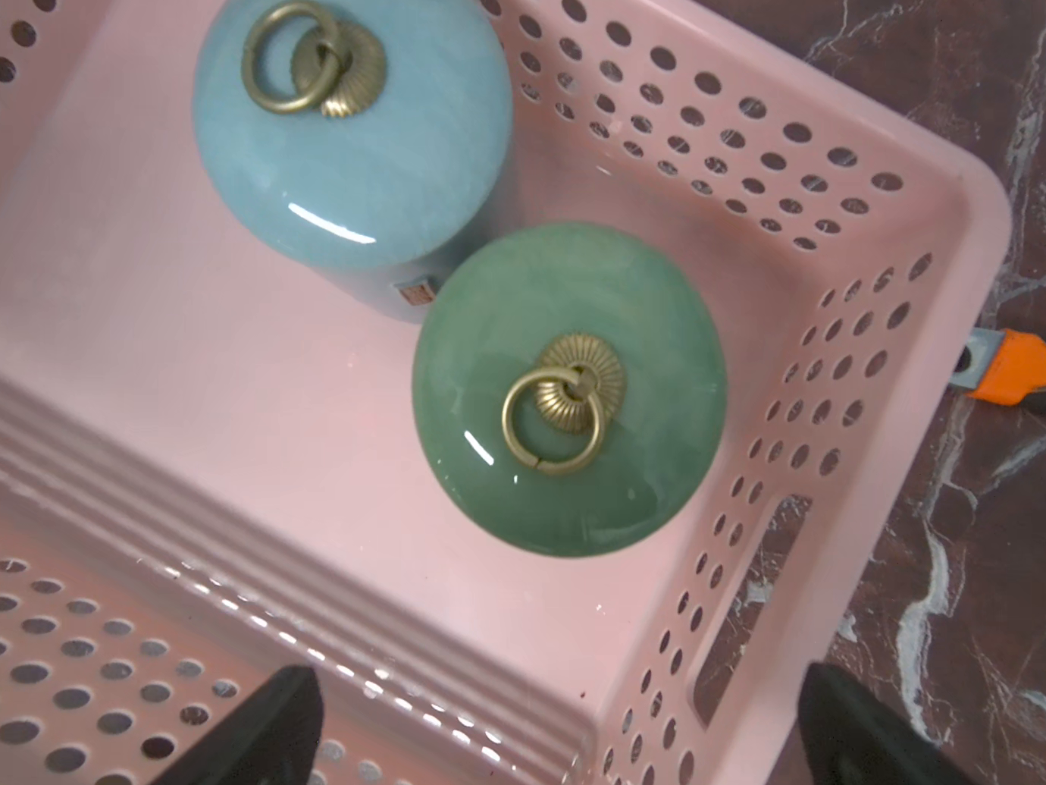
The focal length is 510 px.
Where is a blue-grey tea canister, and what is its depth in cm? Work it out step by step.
Location: (351, 95)
Opposite edges: (213, 22), (493, 191)
Span in pixels = sqrt((493 - 213)^2 + (191 - 22)^2) = 327 px
Real span ≈ 7.8 cm
Distance from the camera = focal length * real span / span in pixels = 510 * 7.8 / 327 = 12.2 cm
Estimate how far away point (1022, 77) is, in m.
0.225
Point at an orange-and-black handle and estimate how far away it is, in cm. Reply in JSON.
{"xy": [1033, 376], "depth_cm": 20.4}
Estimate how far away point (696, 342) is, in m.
0.126
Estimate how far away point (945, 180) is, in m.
0.138
